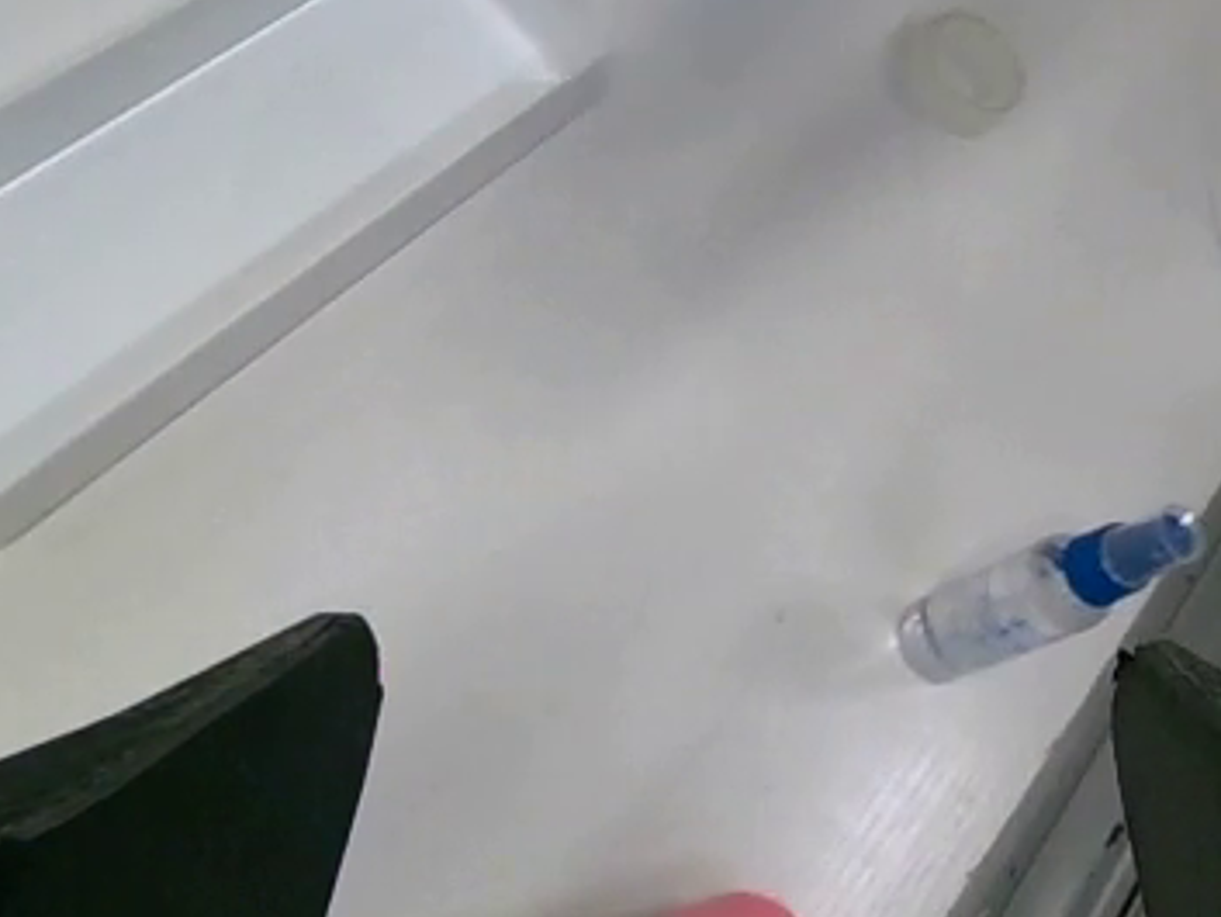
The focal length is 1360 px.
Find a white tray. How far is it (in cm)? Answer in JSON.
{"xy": [105, 29], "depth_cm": 42.0}
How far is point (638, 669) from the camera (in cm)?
43.5
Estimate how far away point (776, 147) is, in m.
0.534
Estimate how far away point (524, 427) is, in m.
0.444
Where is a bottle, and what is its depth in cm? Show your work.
Position in the image: (1049, 589)
Edges: (1033, 548), (1070, 634)
Span in pixels = √((1070 − 1033)² + (634 − 548)²) = 94 px
True span ≈ 2.9 cm
Distance = focal length × true span ÷ span in pixels = 1360 × 2.9 ÷ 94 = 42.0 cm
